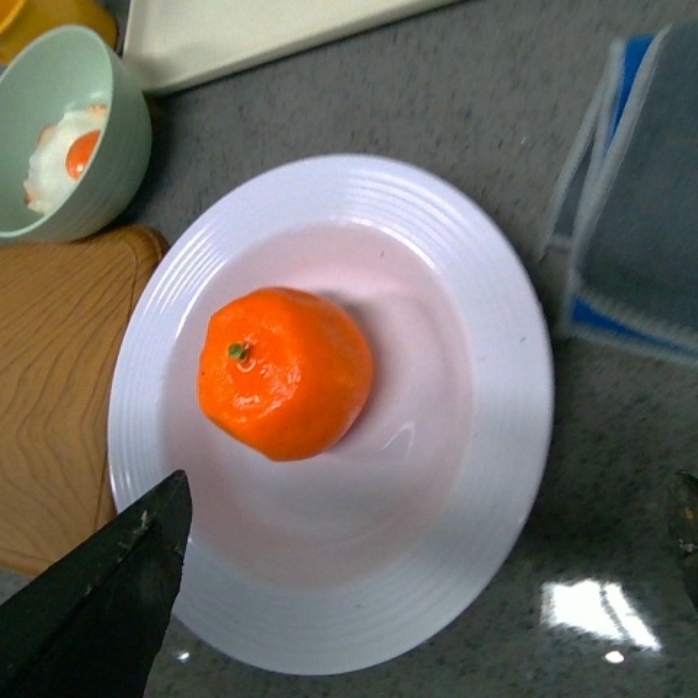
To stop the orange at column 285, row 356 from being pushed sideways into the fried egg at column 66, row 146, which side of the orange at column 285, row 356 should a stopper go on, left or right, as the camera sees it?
Left
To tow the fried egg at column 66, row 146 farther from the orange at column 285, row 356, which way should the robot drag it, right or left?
Left
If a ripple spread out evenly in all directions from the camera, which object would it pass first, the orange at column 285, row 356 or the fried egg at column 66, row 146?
The orange
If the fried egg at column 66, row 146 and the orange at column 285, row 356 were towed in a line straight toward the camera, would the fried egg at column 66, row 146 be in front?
No
